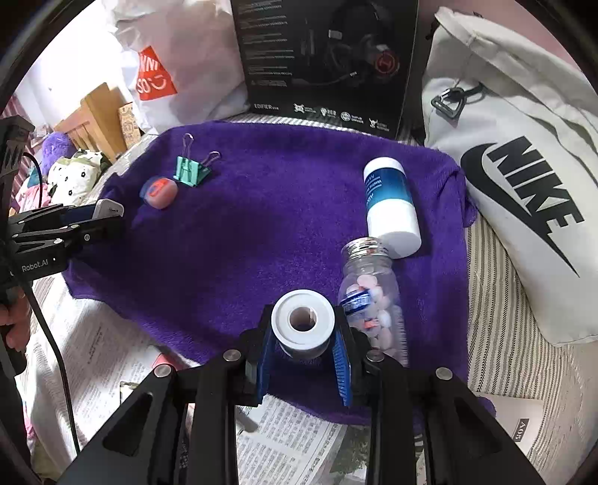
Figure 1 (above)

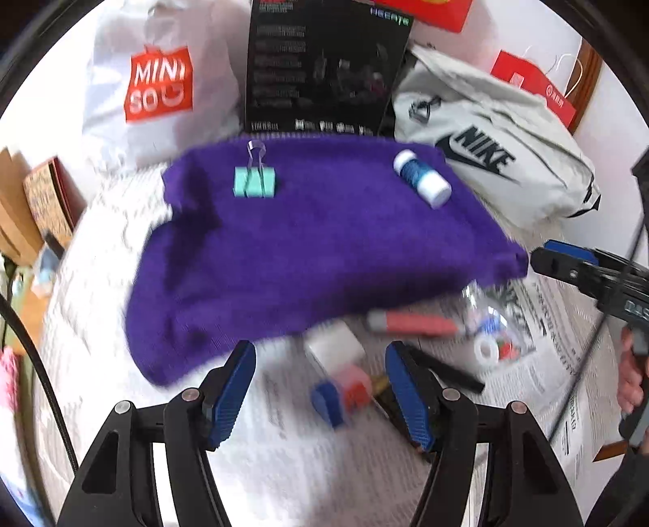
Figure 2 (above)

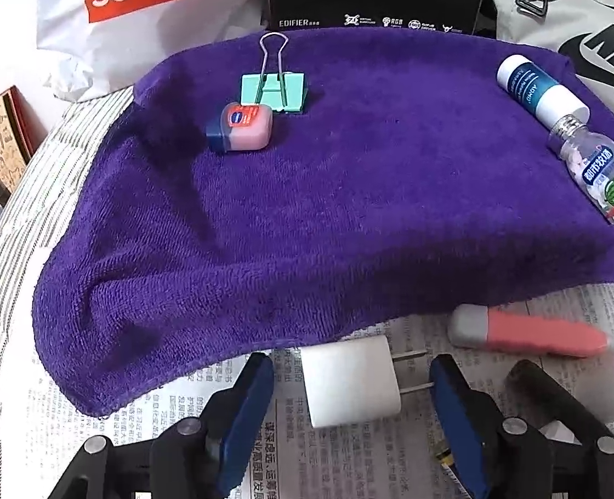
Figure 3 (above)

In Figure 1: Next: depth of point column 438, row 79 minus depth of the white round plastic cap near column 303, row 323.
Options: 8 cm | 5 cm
5 cm

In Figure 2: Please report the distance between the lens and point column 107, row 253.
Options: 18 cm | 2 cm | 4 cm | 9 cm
18 cm

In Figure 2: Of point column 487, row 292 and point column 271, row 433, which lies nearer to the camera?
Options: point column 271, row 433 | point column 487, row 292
point column 271, row 433

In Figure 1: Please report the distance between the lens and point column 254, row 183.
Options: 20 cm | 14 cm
20 cm

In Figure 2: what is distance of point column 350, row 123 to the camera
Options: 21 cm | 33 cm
33 cm

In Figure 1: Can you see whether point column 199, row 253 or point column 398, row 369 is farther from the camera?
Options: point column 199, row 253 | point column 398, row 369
point column 199, row 253

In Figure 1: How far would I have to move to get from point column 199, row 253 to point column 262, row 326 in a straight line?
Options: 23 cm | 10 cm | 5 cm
10 cm

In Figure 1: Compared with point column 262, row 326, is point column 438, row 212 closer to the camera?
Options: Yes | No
No

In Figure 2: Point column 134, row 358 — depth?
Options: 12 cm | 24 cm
12 cm

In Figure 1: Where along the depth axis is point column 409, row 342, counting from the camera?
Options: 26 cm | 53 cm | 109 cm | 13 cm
13 cm

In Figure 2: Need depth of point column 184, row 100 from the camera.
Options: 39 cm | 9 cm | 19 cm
19 cm

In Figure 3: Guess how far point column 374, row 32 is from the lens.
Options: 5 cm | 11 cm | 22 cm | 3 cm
22 cm

